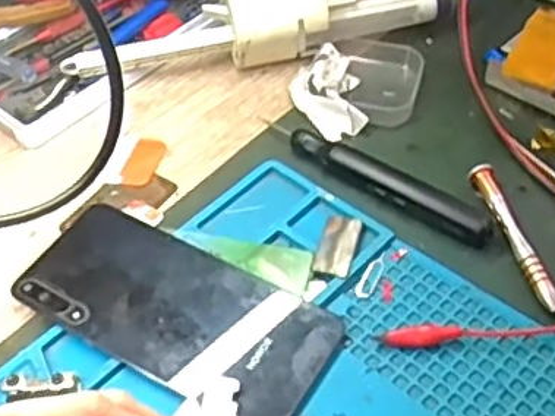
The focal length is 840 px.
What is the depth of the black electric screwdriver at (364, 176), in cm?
46.9
